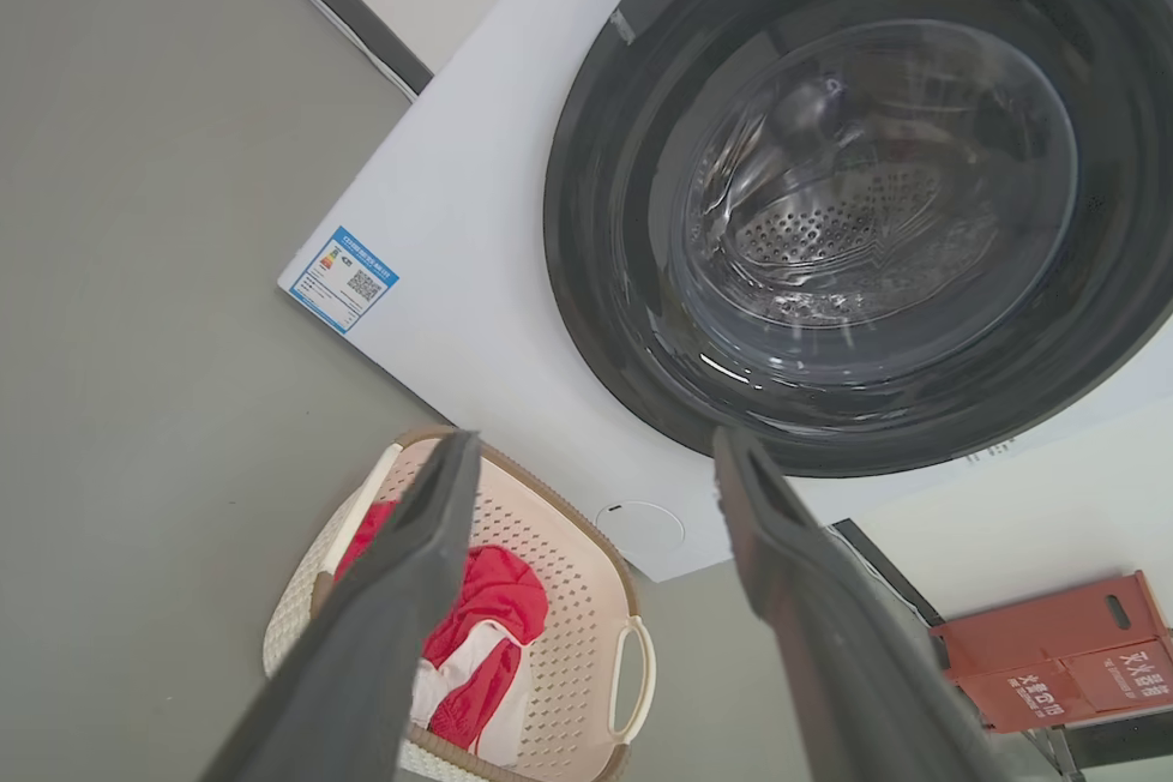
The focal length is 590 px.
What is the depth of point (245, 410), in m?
0.57
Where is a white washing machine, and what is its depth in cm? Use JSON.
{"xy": [880, 203], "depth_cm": 51.1}
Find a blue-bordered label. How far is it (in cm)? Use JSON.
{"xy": [348, 278], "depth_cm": 64.6}
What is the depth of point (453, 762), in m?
0.41
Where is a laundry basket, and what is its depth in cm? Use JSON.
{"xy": [572, 755], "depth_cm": 52.1}
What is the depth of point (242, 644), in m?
0.47
